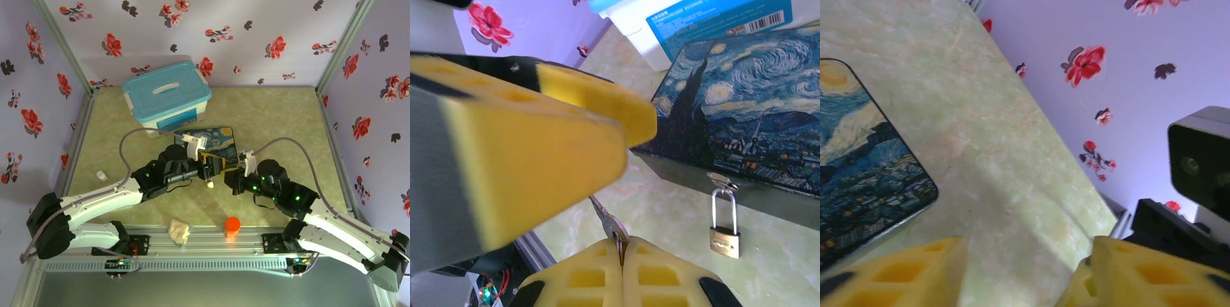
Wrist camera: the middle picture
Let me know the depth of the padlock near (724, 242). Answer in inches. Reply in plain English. In this image, the depth of the padlock near (724, 242) is roughly 9.9 inches.
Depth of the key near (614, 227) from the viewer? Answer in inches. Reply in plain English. Judging by eye, the key near (614, 227) is 3.7 inches from the camera.
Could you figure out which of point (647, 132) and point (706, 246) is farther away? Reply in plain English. Checking point (647, 132) against point (706, 246), the farther from the camera turns out to be point (706, 246).
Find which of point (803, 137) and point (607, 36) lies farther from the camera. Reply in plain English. Comparing how far point (803, 137) and point (607, 36) are from the camera, the farther is point (607, 36).
